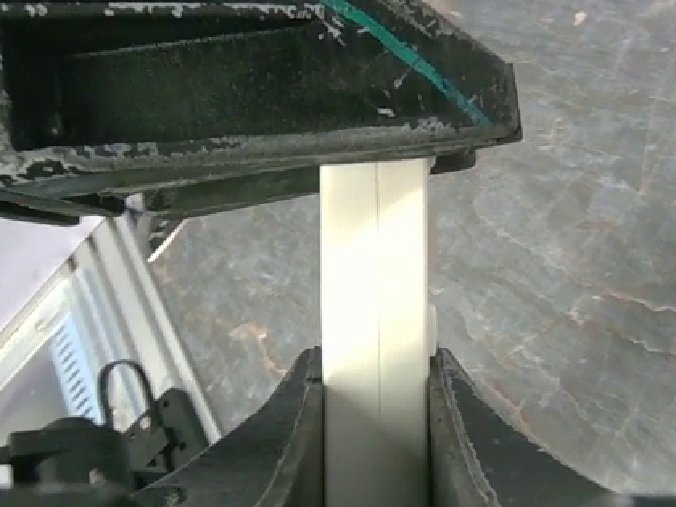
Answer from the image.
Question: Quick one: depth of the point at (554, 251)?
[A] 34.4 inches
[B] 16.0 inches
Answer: [B] 16.0 inches

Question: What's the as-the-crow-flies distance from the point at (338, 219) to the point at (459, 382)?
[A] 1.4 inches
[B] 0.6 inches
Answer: [A] 1.4 inches

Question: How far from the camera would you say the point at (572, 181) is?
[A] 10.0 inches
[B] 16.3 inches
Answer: [B] 16.3 inches

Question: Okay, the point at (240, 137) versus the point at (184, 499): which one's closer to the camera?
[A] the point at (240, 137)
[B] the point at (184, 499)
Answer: [B] the point at (184, 499)

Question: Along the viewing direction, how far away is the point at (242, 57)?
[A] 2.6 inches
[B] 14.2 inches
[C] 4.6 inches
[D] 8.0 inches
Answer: [C] 4.6 inches

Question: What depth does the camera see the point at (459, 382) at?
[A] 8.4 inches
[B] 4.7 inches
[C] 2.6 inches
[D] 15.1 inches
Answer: [B] 4.7 inches

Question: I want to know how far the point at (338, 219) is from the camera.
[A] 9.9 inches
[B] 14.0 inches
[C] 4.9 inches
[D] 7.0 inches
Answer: [C] 4.9 inches

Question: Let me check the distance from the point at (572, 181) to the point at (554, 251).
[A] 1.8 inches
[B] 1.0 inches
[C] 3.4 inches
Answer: [A] 1.8 inches

